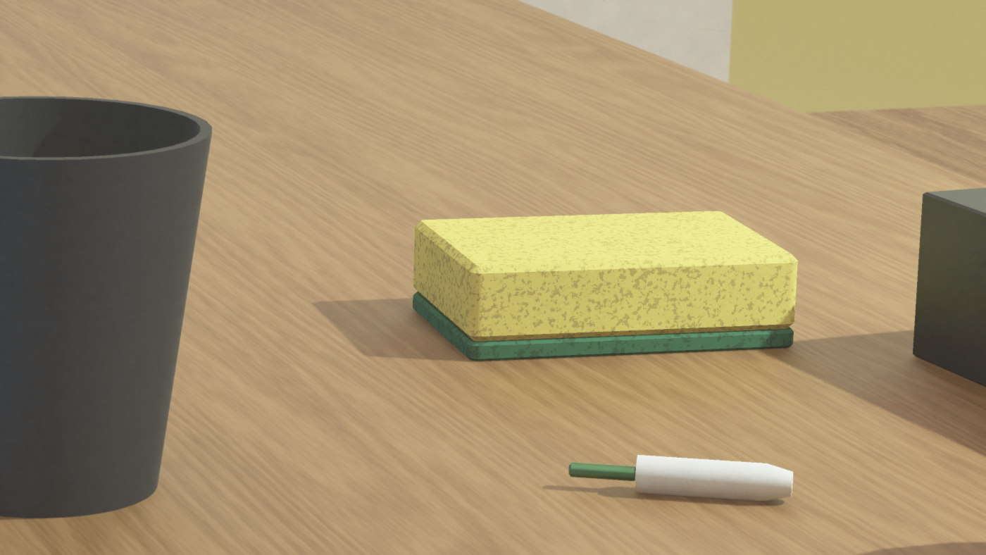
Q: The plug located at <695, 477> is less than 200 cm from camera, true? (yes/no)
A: Yes.
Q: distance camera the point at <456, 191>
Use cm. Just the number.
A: 127.7
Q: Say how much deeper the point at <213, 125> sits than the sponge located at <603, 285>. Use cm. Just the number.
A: 35.2
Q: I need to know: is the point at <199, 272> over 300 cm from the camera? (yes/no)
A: No.
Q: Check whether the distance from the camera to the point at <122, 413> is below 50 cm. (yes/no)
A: No.
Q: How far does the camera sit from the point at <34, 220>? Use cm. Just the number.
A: 83.6
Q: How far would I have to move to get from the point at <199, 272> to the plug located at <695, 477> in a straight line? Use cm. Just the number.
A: 28.7
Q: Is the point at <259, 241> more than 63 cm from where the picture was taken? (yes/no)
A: Yes.
